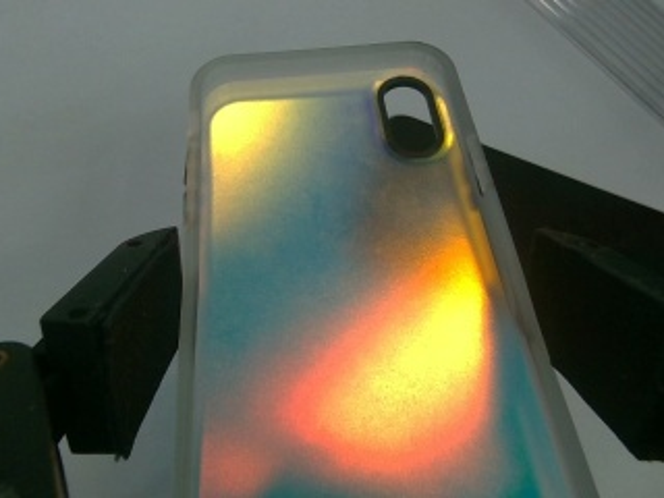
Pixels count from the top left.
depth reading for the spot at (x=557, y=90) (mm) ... 262
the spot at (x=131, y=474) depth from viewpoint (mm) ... 139
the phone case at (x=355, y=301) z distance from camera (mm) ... 86
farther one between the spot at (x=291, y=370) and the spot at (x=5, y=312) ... spot at (x=5, y=312)
